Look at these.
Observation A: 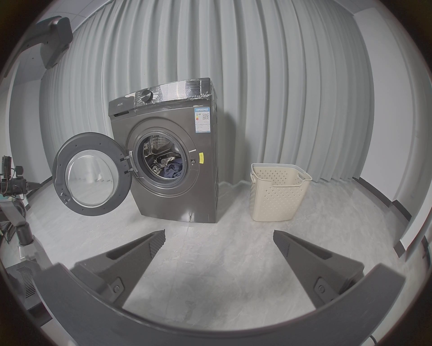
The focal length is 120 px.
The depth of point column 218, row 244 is 0.636 metres.
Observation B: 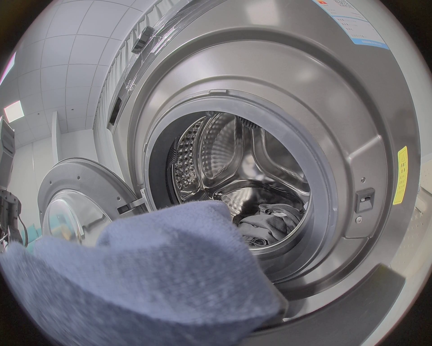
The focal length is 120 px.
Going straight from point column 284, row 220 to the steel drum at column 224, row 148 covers 0.321 metres.
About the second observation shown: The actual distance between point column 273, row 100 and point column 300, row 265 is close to 0.198 metres.
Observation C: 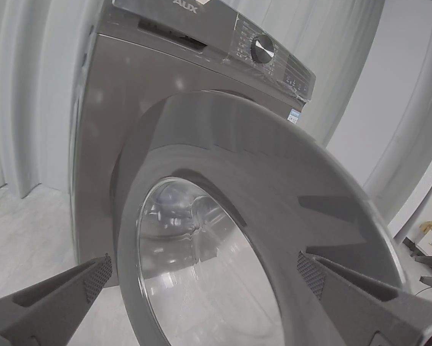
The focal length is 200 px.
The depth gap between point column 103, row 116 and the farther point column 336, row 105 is 1.807 metres.
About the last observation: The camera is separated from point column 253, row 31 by 0.334 metres.
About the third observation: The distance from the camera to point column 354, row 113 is 2.247 metres.
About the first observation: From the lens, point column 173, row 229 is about 0.734 metres away.
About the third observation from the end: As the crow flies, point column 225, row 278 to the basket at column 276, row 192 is 0.549 metres.
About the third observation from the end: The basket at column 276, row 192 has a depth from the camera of 0.649 metres.
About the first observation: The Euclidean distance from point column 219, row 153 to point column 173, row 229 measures 0.770 metres.
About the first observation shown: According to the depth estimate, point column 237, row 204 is 0.965 metres from the camera.
